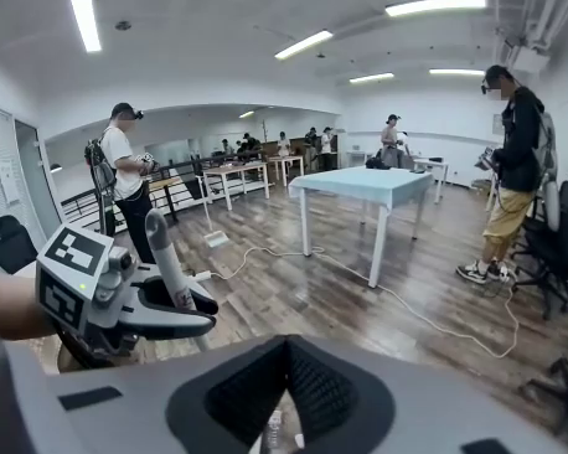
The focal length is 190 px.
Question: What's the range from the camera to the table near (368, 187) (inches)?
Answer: 41.6 inches

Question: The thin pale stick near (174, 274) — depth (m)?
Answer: 0.169 meters

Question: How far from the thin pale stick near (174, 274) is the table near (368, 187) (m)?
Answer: 1.119 meters

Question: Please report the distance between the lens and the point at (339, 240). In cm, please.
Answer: 203.3 centimeters

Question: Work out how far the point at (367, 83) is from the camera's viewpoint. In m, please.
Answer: 4.802 meters

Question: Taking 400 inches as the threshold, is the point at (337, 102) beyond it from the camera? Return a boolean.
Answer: false

